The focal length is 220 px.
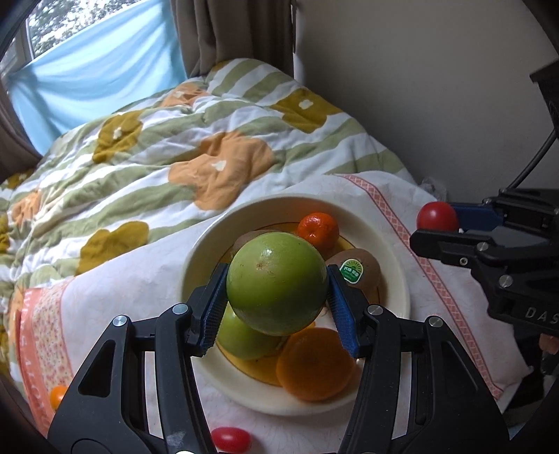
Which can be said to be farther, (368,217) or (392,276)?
(368,217)

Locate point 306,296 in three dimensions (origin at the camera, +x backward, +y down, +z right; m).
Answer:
(-0.085, 0.035, 0.012)

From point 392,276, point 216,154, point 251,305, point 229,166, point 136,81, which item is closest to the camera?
point 251,305

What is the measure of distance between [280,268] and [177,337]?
48 mm

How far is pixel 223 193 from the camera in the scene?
0.479m

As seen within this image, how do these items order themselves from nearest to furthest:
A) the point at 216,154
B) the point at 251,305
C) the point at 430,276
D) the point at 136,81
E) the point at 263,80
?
the point at 251,305 < the point at 430,276 < the point at 216,154 < the point at 263,80 < the point at 136,81

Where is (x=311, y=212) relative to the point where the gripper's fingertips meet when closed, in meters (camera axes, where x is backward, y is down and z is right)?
(-0.083, -0.035, 0.033)

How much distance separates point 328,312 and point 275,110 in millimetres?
660

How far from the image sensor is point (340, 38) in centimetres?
67.0

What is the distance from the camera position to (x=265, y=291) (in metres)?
0.081

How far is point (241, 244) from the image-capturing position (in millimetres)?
168

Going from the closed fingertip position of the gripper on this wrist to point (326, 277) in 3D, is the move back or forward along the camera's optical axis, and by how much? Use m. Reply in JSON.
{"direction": "back", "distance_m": 0.033}

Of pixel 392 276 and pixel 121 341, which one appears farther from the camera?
pixel 392 276

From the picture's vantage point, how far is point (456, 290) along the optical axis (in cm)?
17.9

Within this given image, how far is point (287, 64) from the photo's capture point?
3.332ft

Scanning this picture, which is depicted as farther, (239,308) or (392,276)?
(392,276)

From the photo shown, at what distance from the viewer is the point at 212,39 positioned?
2.261ft

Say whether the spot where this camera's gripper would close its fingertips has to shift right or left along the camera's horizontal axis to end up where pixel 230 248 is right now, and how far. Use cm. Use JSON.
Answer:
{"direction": "left", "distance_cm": 4.6}

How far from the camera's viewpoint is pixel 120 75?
0.761 m

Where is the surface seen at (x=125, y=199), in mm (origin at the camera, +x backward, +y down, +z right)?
(-455, -37, -396)

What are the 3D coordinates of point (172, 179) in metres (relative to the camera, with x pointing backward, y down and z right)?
(-0.494, -0.086, -0.270)

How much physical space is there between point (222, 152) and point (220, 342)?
1.701 feet

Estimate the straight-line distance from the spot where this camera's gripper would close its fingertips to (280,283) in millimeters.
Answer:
49

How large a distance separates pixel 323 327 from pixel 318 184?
176 mm

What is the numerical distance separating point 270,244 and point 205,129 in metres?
0.603

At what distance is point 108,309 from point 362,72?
101.0 cm

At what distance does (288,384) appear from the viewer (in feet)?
0.368
